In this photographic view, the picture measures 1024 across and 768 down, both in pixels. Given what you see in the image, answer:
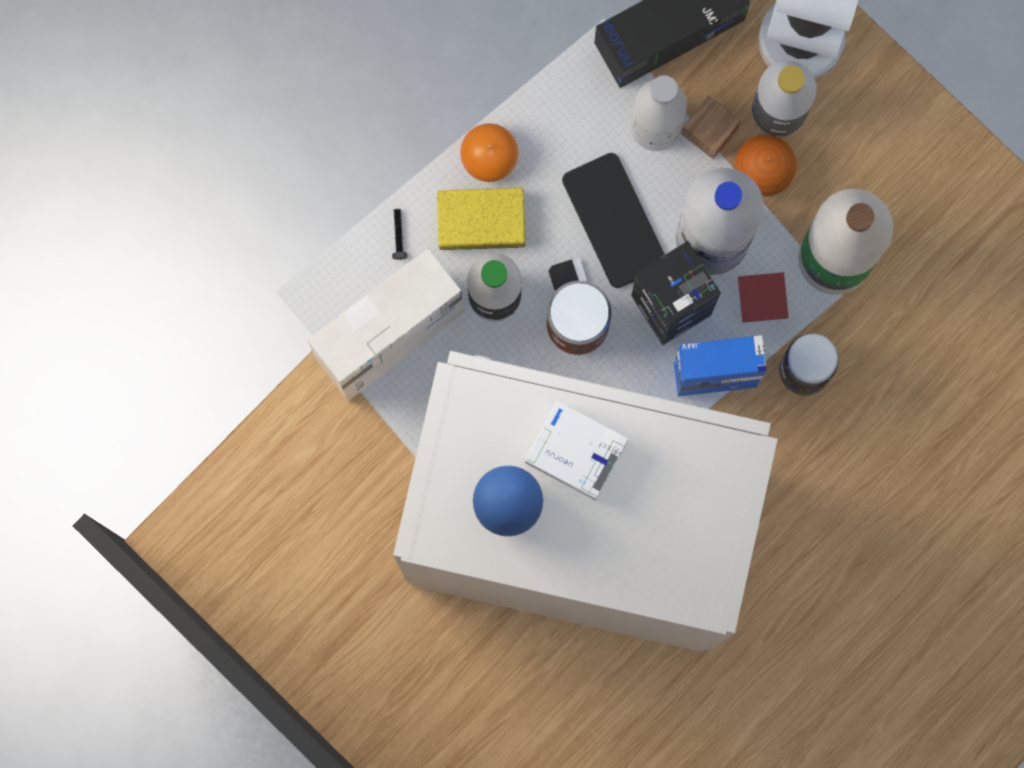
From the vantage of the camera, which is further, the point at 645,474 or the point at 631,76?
the point at 631,76

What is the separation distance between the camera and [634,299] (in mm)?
4210

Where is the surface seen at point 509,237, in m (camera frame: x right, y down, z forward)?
(-0.003, -0.172, 4.194)

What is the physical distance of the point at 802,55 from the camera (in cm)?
419.9

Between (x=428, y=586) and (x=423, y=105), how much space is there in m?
1.16

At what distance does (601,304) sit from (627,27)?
32.9 cm

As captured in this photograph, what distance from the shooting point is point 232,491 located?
419.7 centimetres

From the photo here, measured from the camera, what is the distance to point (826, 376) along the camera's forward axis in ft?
13.42

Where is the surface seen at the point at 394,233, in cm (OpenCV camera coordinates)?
(-13.9, -17.8, 422.2)

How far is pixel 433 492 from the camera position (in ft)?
12.20

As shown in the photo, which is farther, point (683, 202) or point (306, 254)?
point (306, 254)

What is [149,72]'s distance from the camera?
508.9cm

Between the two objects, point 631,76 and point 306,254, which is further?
point 306,254

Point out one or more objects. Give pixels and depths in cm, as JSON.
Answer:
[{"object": "box", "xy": [576, 450], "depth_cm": 369.5}]

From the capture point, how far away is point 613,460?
3.69 m

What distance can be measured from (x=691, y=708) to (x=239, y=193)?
1.26 meters

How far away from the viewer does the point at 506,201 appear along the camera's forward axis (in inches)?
165.32

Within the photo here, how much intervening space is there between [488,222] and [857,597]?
617mm
